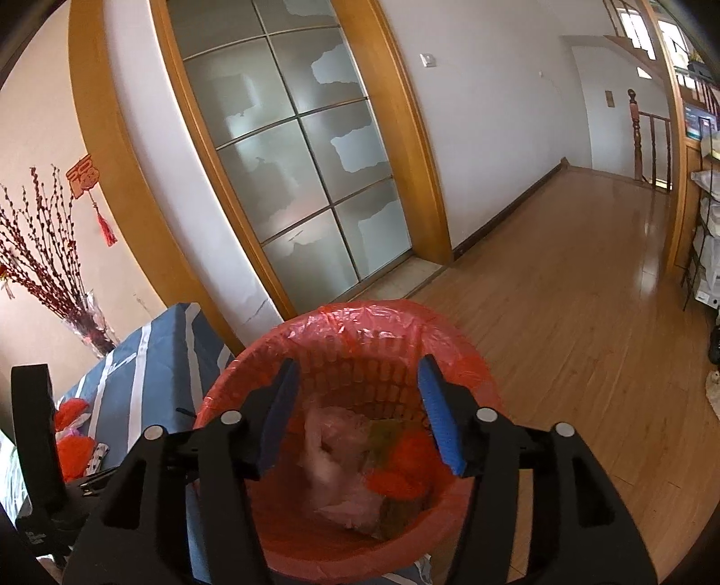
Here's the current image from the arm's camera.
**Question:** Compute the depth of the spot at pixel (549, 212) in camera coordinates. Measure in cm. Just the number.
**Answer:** 182.2

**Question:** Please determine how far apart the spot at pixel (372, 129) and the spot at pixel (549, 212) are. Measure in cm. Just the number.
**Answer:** 156.5

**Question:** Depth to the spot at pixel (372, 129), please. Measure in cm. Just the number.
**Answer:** 139.1

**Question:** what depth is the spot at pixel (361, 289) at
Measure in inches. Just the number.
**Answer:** 67.0

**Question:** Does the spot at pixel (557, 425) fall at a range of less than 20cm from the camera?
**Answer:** Yes

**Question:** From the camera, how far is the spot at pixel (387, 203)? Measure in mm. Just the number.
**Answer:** 1614

